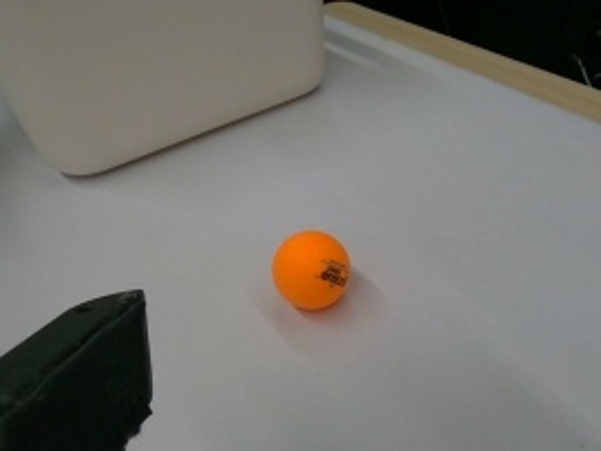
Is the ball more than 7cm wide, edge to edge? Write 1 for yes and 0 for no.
0
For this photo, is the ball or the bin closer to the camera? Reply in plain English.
The ball sits closer.
